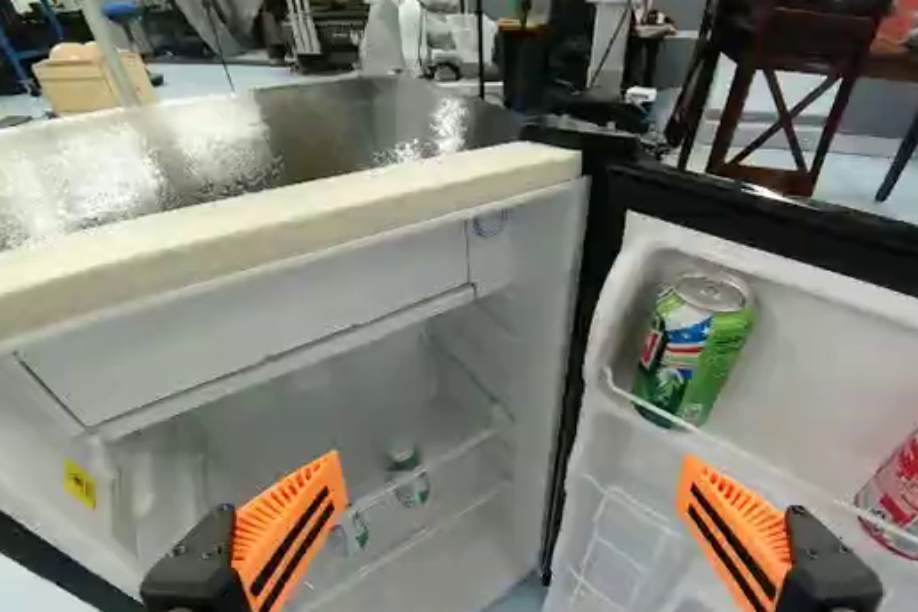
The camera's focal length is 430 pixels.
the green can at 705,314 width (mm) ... 63
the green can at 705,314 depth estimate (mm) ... 274
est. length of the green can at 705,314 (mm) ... 106
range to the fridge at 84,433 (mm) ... 265
